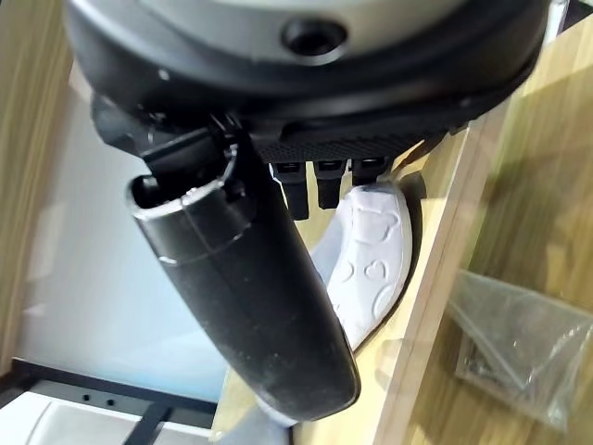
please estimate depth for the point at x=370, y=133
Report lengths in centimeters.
6.1 cm
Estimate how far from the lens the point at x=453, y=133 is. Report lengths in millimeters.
100 mm
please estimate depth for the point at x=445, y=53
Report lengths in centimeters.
4.5 cm
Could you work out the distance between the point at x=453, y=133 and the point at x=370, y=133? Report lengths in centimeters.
5.8 cm
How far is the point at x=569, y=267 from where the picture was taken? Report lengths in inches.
5.8 in
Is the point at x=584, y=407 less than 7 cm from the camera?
no
